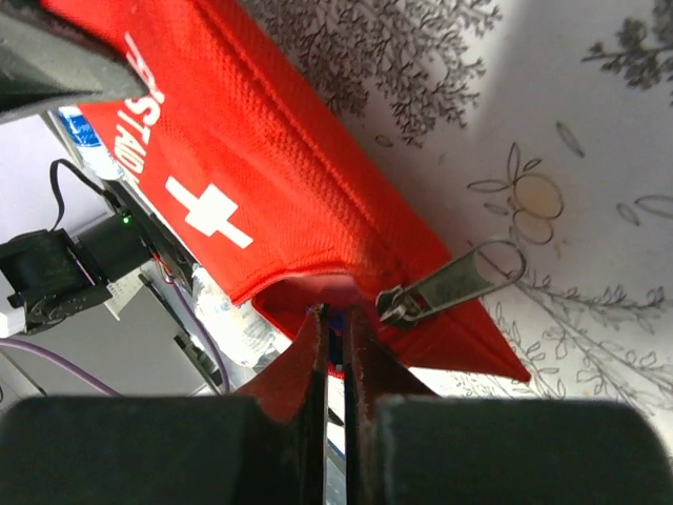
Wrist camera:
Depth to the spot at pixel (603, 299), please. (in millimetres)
Maybe 88 millimeters.

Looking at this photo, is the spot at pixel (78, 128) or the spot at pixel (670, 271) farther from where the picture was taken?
I think the spot at pixel (78, 128).

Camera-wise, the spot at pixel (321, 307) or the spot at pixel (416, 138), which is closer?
The spot at pixel (416, 138) sits closer.

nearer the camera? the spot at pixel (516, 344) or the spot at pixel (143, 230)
The spot at pixel (516, 344), it seems.

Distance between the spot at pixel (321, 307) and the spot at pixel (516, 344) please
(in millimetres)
~56 millimeters

